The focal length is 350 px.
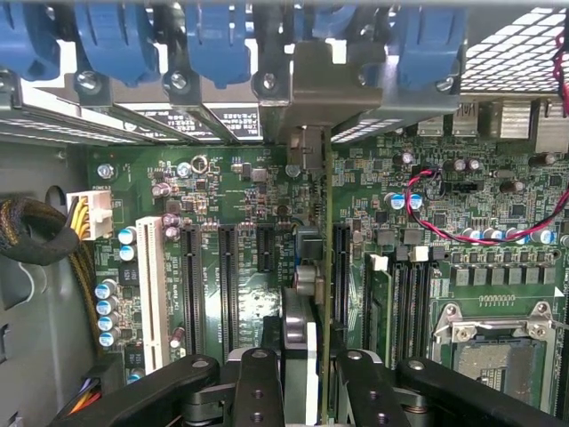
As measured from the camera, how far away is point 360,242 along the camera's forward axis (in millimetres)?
197

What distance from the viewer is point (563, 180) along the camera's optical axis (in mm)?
198

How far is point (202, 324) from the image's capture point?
197mm

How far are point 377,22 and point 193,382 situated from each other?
9.6 cm

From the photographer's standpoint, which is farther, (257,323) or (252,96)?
(257,323)

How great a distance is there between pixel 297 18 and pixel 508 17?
50 millimetres

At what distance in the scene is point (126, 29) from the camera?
64mm

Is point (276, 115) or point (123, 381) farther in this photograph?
point (123, 381)

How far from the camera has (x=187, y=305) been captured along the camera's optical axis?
196 millimetres

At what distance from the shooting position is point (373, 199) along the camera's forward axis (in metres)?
0.19

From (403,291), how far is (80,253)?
177 mm

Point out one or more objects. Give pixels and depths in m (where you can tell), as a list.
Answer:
- blue clips (214, 40): 0.066 m
- green motherboard (241, 205): 0.192 m
- empty socket (498, 357): 0.208 m
- gpu (301, 311)

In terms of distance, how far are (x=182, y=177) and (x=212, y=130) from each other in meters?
0.06

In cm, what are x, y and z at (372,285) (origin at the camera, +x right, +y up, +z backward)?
(4.8, -3.7, -19.2)

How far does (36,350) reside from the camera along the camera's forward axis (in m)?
0.16

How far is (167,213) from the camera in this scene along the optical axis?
0.621ft

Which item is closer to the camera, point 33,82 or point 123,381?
point 33,82

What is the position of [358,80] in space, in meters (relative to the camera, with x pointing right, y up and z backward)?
(0.017, 0.031, -0.078)
